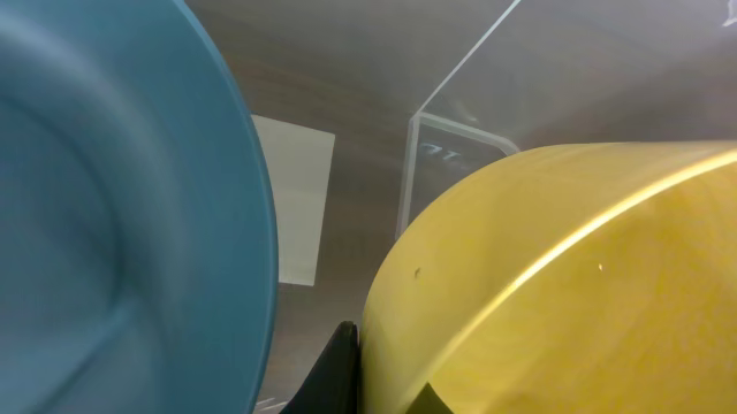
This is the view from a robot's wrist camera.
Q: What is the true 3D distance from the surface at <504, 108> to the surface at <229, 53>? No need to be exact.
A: 157 mm
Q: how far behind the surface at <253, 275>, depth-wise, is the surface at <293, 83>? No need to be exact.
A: 78 mm
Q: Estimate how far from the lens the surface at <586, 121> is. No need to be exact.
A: 252 mm
